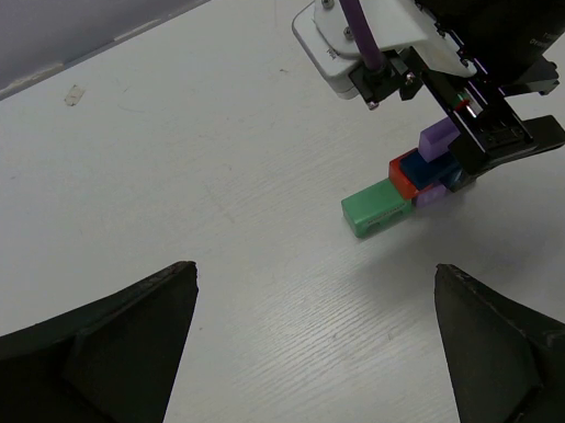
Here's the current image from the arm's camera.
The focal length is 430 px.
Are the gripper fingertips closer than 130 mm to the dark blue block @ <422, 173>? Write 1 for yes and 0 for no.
0
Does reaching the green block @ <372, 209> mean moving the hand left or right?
right
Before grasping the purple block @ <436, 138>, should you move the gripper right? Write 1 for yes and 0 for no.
1
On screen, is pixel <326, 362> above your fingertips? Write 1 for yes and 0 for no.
0
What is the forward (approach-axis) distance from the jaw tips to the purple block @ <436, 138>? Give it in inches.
7.1
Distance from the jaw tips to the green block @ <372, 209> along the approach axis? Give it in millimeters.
180
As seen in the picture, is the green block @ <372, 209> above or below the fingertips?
above
